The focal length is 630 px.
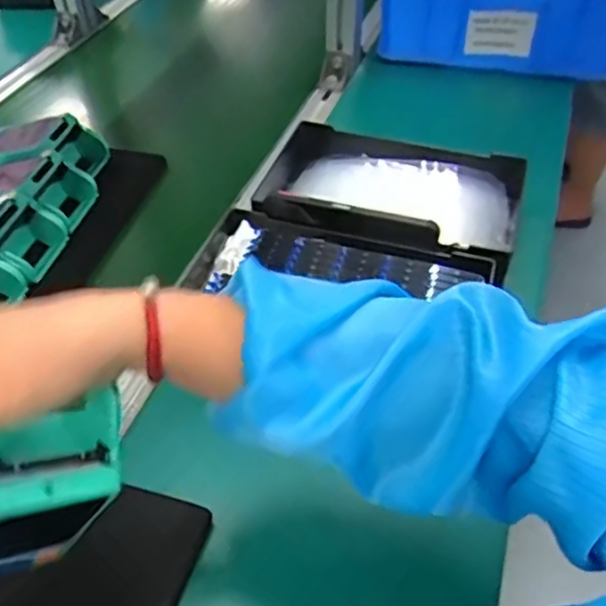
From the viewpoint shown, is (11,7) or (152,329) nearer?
(152,329)

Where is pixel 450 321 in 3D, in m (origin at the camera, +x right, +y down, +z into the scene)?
(0.073, 0.009, 0.312)

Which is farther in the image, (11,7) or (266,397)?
(11,7)

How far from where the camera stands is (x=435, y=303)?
1.041 ft

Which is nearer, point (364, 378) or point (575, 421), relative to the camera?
point (575, 421)

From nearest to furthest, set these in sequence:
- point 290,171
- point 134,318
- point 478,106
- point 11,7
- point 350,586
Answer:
1. point 134,318
2. point 350,586
3. point 290,171
4. point 478,106
5. point 11,7

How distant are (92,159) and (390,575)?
57.1 cm

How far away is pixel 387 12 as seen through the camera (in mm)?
874

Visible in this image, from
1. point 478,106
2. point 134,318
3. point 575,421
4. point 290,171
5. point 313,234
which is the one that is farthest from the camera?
point 478,106

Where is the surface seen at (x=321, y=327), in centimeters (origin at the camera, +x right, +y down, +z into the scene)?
(0.9, 1.2, 30.7)

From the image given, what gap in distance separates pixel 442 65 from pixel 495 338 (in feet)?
2.34

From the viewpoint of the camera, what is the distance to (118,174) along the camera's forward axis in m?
0.77

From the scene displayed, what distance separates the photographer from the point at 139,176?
30.44 inches

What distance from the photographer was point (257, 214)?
2.005 ft

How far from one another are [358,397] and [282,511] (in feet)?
0.66

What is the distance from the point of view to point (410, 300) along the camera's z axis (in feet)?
1.07

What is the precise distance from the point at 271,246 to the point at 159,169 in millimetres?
284

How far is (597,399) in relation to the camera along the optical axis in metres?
0.26

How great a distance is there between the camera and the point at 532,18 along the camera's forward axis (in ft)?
2.83

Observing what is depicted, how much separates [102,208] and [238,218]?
24.7 cm

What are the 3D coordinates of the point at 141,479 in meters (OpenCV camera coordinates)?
(-0.124, 0.136, 0.481)

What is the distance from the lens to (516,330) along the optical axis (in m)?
0.30
